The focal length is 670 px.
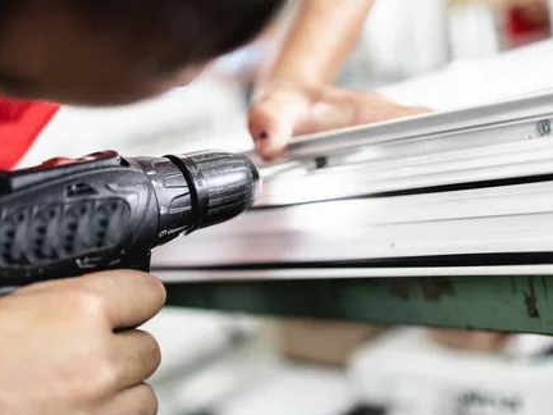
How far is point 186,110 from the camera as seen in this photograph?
1.79 m

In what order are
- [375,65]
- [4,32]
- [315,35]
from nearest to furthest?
1. [4,32]
2. [315,35]
3. [375,65]

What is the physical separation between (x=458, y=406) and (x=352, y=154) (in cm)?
67

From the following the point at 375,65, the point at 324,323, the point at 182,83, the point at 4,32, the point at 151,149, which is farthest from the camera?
the point at 375,65

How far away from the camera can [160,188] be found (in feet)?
1.49

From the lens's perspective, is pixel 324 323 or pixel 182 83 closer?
pixel 182 83

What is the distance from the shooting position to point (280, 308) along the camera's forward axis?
0.64 m

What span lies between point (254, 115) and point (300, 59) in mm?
188

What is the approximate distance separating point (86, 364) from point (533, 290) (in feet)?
1.03

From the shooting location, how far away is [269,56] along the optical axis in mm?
2116

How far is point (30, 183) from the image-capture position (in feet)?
1.31

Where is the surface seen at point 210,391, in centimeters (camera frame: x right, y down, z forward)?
(-14, 38, 137)

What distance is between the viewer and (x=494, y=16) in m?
1.88

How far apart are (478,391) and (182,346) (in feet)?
2.50

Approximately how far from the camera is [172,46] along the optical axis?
0.28m

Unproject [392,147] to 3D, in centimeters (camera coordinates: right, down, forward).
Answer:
(9, -5, 52)

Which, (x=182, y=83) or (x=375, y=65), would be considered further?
(x=375, y=65)

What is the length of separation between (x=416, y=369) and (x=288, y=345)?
1.60 feet

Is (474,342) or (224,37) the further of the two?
(474,342)

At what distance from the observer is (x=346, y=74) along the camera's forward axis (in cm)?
225

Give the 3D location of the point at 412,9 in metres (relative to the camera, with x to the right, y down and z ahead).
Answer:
(0.46, -0.67, 2.29)

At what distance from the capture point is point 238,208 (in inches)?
20.3

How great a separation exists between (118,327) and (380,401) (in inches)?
33.6
